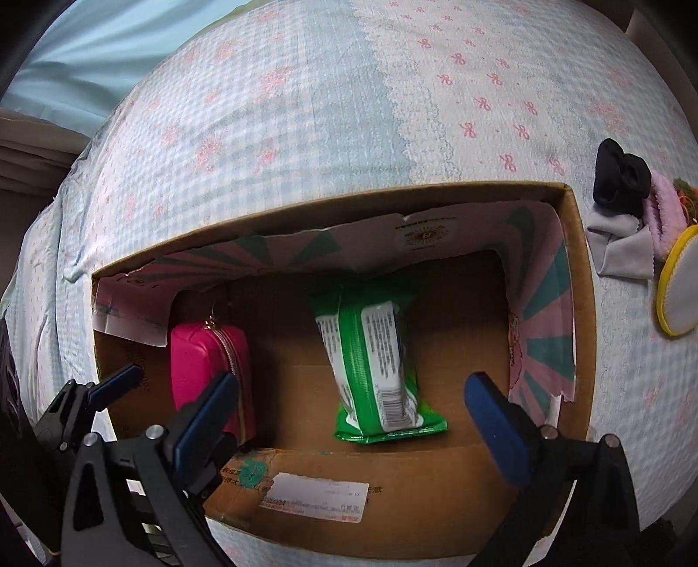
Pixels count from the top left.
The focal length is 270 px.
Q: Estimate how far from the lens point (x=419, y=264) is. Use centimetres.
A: 17.2 centimetres.
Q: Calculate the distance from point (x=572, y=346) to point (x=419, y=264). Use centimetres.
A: 11.2 centimetres.
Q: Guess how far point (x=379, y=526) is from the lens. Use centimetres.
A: 10.6 centimetres.
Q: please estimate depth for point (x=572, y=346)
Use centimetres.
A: 7.6 centimetres.
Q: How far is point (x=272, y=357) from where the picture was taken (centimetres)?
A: 20.5 centimetres.
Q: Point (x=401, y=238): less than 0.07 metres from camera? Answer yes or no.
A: No.
